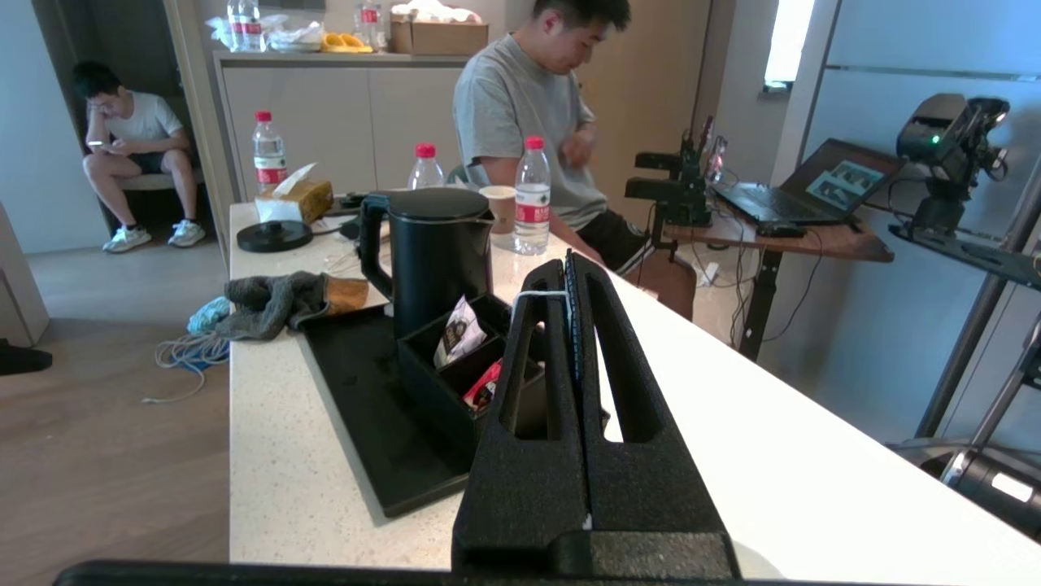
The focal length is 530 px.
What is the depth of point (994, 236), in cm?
128.9
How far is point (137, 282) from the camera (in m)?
2.807
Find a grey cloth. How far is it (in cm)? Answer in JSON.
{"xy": [518, 102], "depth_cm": 127.9}
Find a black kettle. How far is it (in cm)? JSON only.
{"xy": [442, 220], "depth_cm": 58.7}
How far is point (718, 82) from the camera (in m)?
3.152
